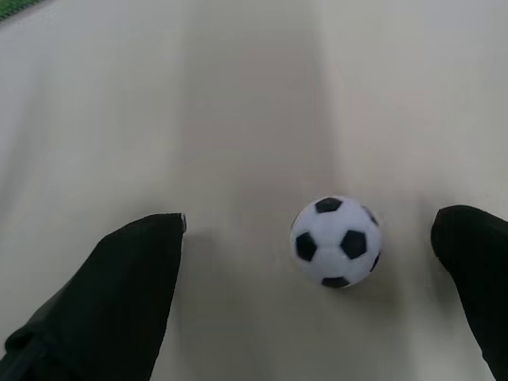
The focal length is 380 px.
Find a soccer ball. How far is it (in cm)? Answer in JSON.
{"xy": [336, 242], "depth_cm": 8.6}
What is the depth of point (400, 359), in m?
0.090
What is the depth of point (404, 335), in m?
0.092
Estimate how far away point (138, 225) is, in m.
0.083
